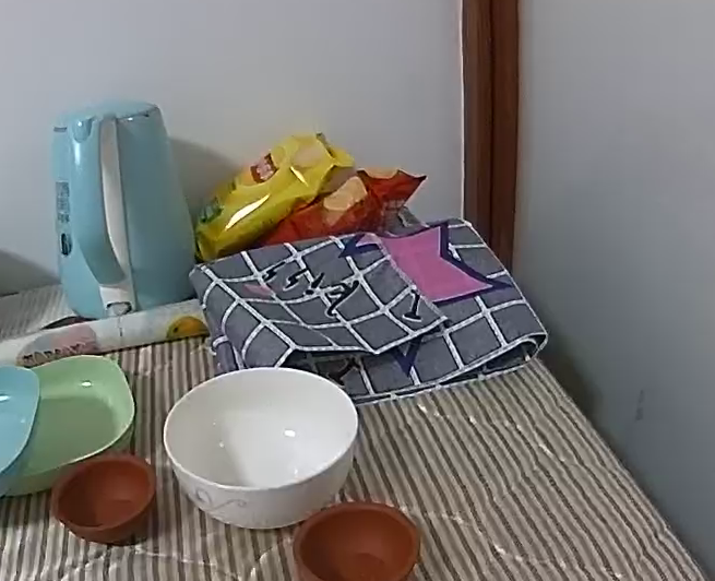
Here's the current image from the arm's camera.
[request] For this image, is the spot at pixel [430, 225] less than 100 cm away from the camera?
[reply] yes
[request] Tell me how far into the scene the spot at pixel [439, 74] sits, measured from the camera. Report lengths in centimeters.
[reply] 79 cm
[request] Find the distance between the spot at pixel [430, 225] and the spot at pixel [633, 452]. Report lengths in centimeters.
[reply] 31 cm
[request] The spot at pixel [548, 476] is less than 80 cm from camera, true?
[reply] yes
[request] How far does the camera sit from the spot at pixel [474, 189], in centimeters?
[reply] 84 cm
